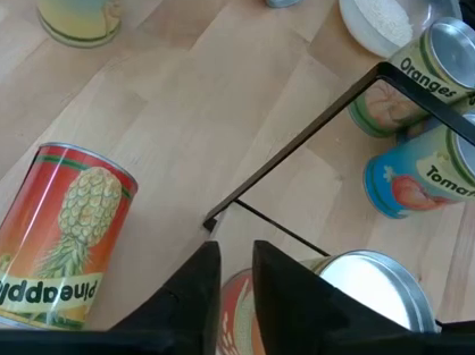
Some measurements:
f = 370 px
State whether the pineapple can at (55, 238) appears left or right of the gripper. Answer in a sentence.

Measured against the claw, the pineapple can at (55, 238) lies left.

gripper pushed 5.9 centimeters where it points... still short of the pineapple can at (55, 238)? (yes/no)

yes

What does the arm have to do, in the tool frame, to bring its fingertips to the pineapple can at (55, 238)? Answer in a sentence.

The fingertips will meet the pineapple can at (55, 238) after a gripper-frame move of 8.7 centimeters left, 3.5 centimeters down and 7.6 centimeters forward.

